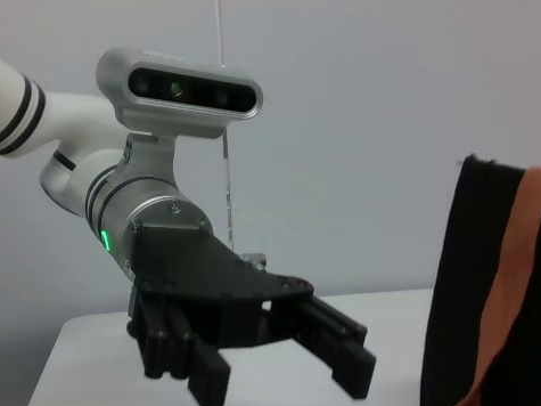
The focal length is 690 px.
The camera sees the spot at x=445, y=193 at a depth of 824 millimetres.
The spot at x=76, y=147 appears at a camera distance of 493 millimetres.
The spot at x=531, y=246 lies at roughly 358 millimetres from the camera.
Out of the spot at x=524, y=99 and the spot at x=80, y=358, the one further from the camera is the spot at x=524, y=99.
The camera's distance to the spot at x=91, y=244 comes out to 780 millimetres.
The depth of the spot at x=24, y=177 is 759 millimetres.
